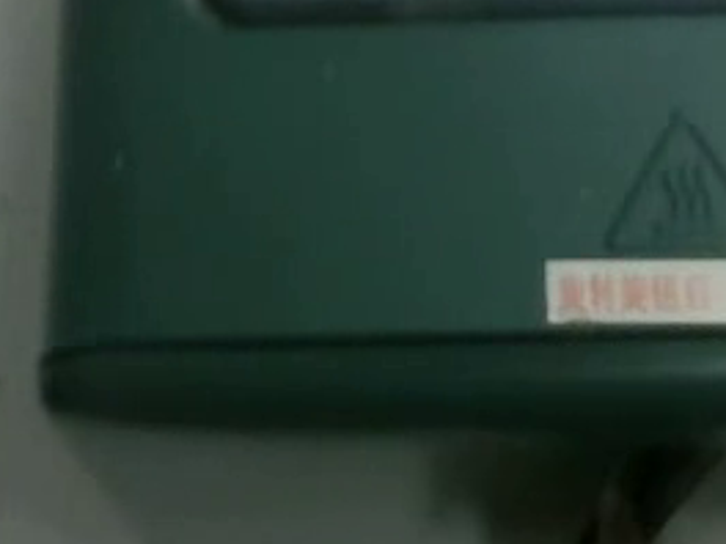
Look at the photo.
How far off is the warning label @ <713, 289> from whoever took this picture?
0.157 m
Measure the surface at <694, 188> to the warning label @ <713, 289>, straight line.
0.010 m
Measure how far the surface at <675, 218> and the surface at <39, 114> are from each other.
0.207 m
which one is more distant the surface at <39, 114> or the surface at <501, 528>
The surface at <39, 114>
